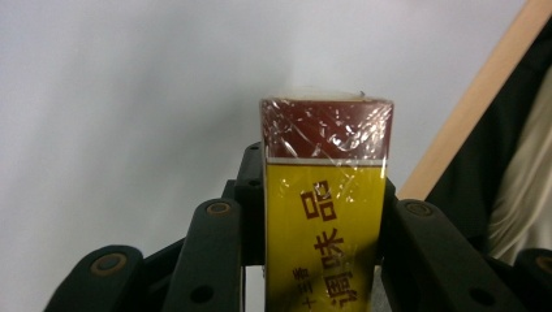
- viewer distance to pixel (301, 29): 19.8 cm
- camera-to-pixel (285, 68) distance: 20.3 cm
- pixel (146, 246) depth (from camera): 22.6 cm
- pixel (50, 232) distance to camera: 21.7 cm
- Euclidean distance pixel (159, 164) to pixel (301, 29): 14.3 cm
